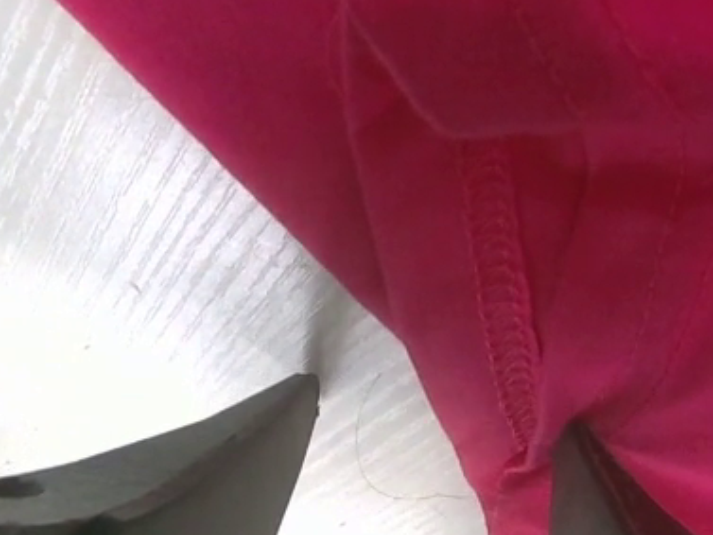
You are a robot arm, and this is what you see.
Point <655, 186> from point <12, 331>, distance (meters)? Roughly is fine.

0.13 m.

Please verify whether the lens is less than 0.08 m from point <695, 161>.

No.

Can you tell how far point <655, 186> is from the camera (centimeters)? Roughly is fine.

10 cm.

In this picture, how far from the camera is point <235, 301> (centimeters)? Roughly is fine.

15 cm.

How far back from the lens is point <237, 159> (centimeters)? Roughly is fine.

13 cm.

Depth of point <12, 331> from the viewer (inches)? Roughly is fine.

6 in.

